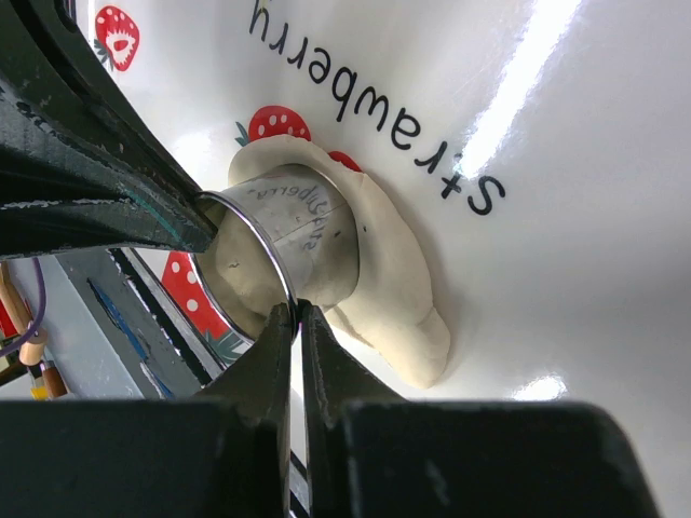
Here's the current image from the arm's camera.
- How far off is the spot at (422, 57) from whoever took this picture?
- 12.6 cm
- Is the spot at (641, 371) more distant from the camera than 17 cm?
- no
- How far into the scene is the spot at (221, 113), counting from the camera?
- 19.2 cm
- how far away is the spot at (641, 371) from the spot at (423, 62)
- 9.4 cm
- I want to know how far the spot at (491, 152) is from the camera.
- 12.2 cm
